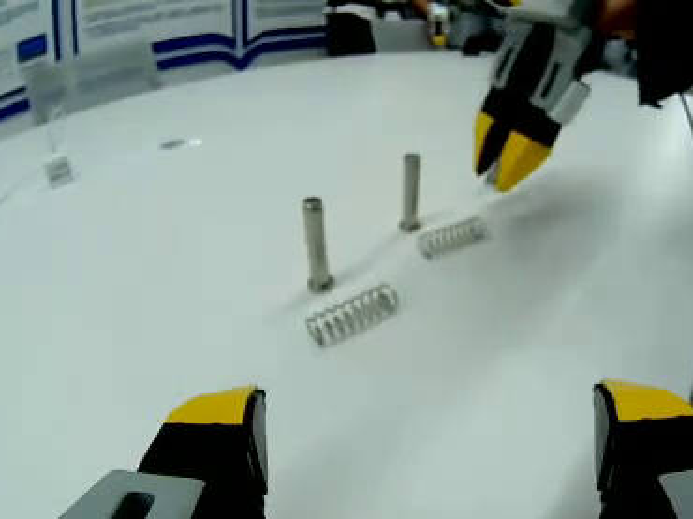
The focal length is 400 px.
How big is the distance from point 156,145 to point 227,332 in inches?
16.04

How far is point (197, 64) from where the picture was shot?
1.94 m

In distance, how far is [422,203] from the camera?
0.34 m

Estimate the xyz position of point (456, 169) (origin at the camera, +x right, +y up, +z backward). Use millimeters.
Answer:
(114, 94, -397)

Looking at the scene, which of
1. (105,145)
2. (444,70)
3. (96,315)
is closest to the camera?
(96,315)

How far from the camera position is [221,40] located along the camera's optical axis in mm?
1948

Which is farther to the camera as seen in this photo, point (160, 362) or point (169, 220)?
point (169, 220)

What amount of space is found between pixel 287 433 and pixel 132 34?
2.19m

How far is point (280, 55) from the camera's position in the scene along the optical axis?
220.4 centimetres

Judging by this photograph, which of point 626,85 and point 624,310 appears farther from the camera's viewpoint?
point 626,85

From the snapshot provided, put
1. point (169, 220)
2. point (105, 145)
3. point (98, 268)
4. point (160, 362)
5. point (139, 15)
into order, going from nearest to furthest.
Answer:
point (160, 362) → point (98, 268) → point (169, 220) → point (105, 145) → point (139, 15)

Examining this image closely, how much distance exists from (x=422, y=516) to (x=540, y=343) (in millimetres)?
117

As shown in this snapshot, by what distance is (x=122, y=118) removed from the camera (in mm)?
674

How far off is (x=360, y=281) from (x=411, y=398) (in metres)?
0.09

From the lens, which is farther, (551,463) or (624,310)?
(624,310)

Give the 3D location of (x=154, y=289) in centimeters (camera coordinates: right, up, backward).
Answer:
(-13.3, -2.4, -25.2)

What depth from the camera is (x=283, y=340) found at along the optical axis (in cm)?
21.4

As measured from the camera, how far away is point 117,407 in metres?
0.17

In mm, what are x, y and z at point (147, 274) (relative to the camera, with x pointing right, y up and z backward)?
(-146, -15, -265)

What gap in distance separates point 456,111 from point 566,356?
523 mm

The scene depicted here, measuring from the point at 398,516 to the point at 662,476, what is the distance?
0.10 m

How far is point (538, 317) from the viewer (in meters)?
0.21

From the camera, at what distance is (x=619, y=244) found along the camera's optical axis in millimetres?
267
